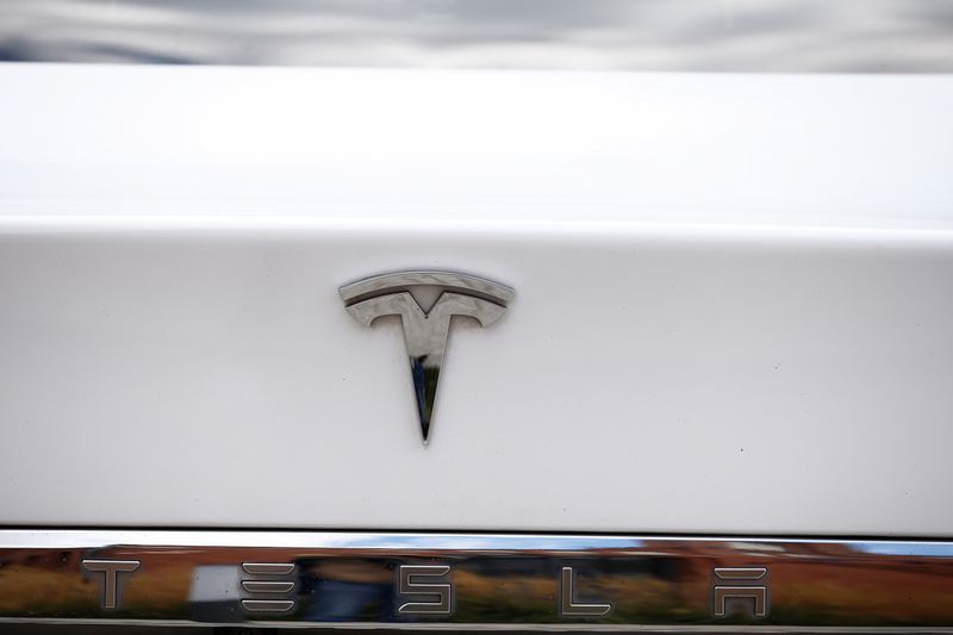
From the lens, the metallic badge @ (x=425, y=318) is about 66 cm away.
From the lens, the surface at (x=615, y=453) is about 67 cm away.
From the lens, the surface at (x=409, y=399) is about 67 cm away.
